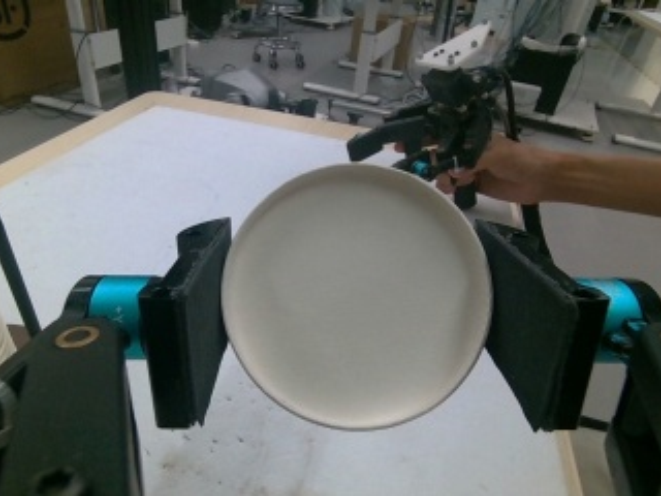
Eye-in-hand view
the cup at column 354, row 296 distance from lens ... 4 inches
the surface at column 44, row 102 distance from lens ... 83 inches
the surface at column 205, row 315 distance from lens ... 3 inches
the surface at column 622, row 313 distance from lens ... 3 inches
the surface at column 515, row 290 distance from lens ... 3 inches
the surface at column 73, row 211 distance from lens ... 16 inches
